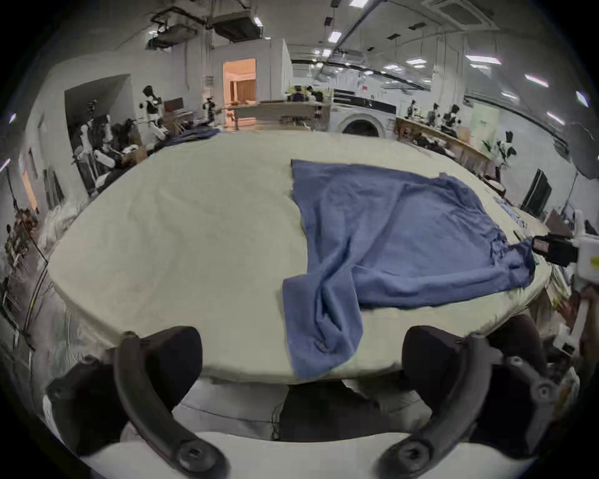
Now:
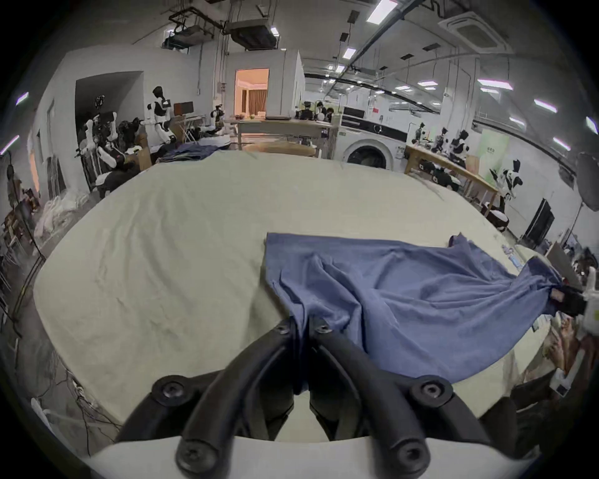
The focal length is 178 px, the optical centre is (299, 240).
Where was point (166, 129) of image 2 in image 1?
[159, 126]
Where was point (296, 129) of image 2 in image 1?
[290, 110]
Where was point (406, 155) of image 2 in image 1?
[397, 127]
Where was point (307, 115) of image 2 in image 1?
[298, 98]
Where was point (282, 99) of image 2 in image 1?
[271, 87]
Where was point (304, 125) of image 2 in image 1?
[297, 105]
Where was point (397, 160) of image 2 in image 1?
[388, 131]
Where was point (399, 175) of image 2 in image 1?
[391, 141]
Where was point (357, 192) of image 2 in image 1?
[353, 151]
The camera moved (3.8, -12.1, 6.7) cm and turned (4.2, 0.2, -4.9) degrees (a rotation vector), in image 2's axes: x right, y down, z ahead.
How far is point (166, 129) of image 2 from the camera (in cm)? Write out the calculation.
Match in image 1: (159, 126)
Lens distortion: too large to triangulate
Depth by eye ≈ 232.4 cm
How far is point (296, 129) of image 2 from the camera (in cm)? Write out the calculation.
Match in image 1: (290, 110)
Lens distortion: too large to triangulate
Depth by eye ≈ 129.3 cm
